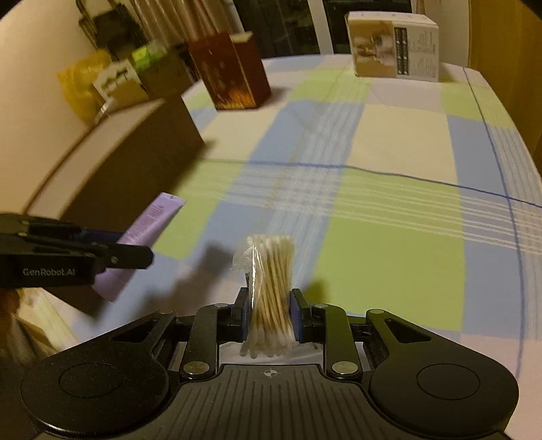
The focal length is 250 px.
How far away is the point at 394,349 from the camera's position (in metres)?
0.06

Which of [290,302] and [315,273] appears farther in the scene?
[315,273]

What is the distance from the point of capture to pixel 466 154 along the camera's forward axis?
0.25 meters

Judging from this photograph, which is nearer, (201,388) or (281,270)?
(201,388)

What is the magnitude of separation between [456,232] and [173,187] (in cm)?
39.6

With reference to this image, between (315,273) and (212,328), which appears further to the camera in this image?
(315,273)

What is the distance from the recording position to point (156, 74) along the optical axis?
103.6 centimetres

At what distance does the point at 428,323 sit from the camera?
0.17 meters

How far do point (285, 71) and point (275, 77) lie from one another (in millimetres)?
41

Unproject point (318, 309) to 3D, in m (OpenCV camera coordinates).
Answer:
(0.021, 0.031, 0.093)

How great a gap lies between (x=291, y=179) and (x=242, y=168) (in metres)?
0.08

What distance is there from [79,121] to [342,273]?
1.82 m

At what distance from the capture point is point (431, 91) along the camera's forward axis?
1.153 feet

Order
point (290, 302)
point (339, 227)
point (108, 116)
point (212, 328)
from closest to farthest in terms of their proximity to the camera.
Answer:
point (212, 328), point (290, 302), point (339, 227), point (108, 116)

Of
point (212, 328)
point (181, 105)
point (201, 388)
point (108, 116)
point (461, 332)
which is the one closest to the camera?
point (201, 388)

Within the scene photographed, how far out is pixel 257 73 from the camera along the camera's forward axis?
412 mm

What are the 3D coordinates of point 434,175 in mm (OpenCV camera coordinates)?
(208, -67, 255)

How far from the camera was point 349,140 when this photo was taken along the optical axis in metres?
0.33

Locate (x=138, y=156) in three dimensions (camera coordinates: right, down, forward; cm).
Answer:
(-17.8, -10.1, 30.9)

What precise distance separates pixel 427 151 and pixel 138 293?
0.42m

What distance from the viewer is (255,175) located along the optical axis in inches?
13.36

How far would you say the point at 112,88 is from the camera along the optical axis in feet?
3.23

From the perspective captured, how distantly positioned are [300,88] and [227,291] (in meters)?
0.43
